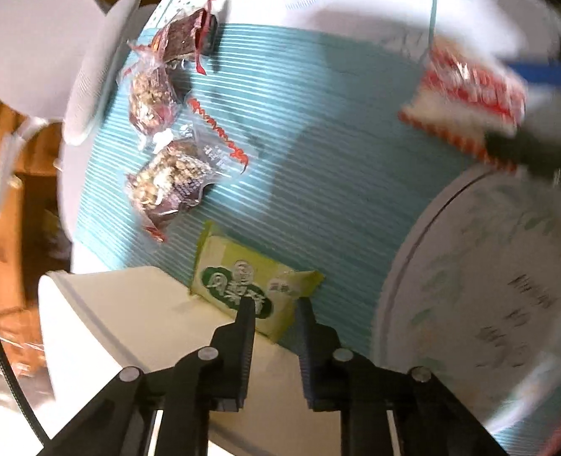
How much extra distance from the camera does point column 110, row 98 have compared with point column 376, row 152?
That's about 6.2 centimetres.
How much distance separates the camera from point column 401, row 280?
The camera is 13.0 centimetres from point column 401, row 280.
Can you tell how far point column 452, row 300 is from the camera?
Point column 452, row 300 sits about 12.0 centimetres away.
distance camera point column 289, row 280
Its depth is about 14.2 centimetres.
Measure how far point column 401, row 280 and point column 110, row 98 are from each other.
About 28.9 centimetres apart.
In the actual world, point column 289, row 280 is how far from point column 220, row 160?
Estimated: 8.6 centimetres.
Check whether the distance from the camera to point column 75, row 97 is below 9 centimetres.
Nope.
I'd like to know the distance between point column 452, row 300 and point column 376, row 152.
It's about 9.5 centimetres.
